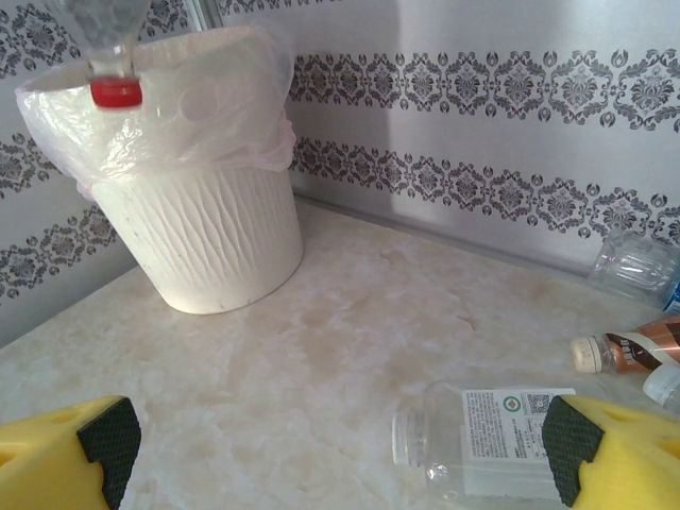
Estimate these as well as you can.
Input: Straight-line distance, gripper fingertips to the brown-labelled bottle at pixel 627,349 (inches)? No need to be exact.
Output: 14 inches in a straight line.
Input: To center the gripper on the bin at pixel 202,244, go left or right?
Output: Left, I think.
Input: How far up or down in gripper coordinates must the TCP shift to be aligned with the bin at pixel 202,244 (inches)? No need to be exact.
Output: In the end effector's frame, the vertical correction needed to align with the bin at pixel 202,244 is 5 inches down.
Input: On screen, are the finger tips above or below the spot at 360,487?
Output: The finger tips appear above the spot at 360,487 in the picture.
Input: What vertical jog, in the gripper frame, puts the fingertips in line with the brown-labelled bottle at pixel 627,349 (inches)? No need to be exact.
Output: The up/down move of the end effector in its own frame that lines it up with the brown-labelled bottle at pixel 627,349 is 6 inches down.
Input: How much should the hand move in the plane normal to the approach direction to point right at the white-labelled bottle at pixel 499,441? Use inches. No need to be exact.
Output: Shift 5 inches to the right and 7 inches down.
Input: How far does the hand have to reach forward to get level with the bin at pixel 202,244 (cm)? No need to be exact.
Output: 37 centimeters or so.
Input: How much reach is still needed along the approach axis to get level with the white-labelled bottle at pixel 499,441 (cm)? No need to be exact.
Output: 14 centimeters in the pointing direction.
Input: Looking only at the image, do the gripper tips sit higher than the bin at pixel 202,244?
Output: No.
